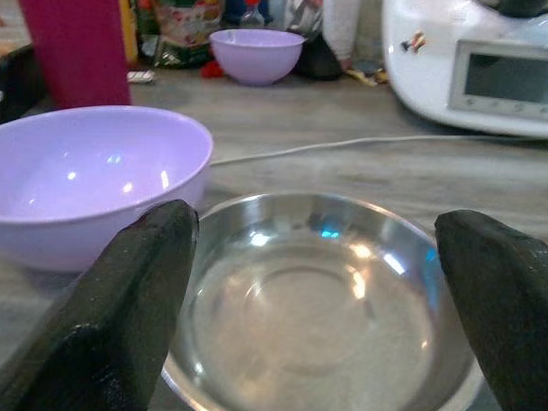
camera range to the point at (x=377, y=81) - 58.0 cm
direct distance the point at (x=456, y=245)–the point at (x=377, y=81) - 54.4 cm
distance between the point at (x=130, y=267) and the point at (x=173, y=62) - 59.8 cm
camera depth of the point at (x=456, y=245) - 9.2 cm
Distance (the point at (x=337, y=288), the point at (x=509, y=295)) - 14.7 cm
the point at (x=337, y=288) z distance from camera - 21.3 cm
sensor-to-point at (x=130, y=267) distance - 6.6 cm
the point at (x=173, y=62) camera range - 59.5 cm
